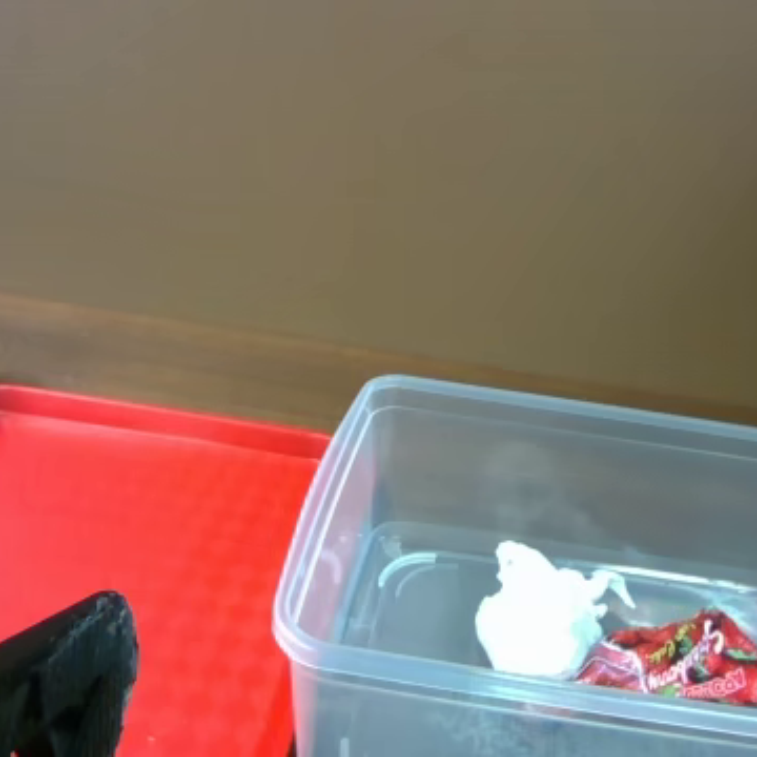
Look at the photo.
Question: Camera-to-red tray seen at (13, 497) range?
[A] 6.9 inches [B] 14.8 inches
Answer: B

Question: Test item: indicate whether the red tray seen at (13, 497) is located left or right of the gripper.
[A] right [B] left
Answer: B

